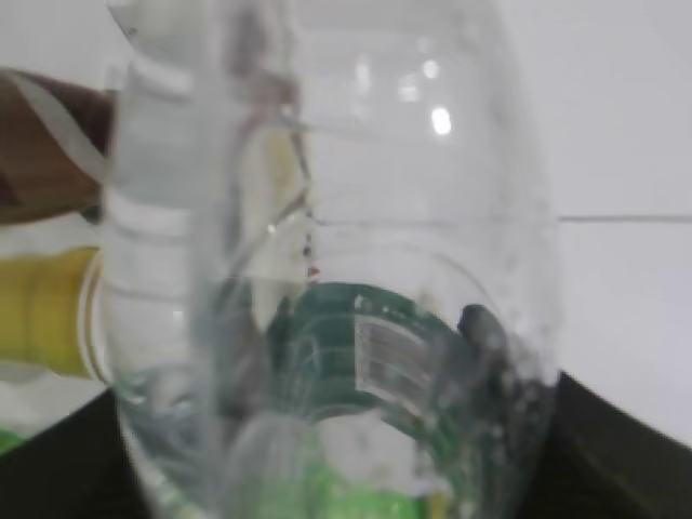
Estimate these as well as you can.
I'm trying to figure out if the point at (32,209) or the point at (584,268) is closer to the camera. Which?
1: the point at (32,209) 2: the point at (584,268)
1

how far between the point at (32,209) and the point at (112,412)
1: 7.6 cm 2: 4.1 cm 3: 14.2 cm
3

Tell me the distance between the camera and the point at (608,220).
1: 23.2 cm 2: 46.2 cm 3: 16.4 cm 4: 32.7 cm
2

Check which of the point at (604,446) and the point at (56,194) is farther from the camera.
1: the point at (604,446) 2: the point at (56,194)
2

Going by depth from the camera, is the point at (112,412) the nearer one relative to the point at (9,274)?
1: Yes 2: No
1

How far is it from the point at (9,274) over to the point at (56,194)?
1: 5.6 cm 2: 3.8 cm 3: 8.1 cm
3

